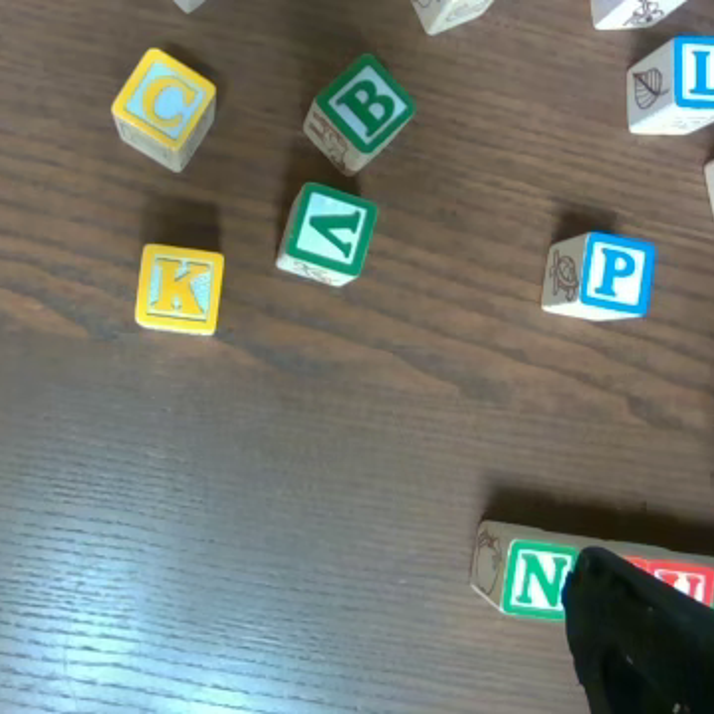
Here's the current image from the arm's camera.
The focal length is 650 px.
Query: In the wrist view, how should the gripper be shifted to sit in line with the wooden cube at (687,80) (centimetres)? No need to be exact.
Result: 17 cm to the right, then 6 cm up
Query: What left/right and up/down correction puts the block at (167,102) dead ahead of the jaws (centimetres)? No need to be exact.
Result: 4 cm to the left, then 5 cm up
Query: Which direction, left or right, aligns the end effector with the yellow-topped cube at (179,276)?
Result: left
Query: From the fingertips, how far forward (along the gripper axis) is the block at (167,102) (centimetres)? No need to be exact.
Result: roughly 19 cm
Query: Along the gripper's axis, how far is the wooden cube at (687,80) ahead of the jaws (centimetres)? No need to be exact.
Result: roughly 22 cm
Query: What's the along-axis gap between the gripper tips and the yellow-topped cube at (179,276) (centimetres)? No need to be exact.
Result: roughly 16 cm
